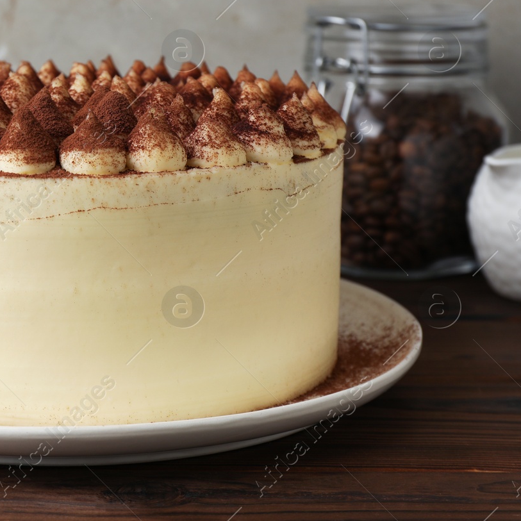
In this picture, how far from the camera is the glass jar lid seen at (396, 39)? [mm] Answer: Estimated at 727 mm.
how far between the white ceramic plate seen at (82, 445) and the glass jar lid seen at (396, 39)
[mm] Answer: It's about 325 mm.
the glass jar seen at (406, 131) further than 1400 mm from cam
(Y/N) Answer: N.
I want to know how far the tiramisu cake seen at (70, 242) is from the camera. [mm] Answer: About 518 mm from the camera.
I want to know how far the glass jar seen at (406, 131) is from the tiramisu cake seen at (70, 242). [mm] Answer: approx 268 mm
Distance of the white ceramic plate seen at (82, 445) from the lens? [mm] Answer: Looks like 505 mm.
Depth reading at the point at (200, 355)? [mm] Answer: 528 mm from the camera.
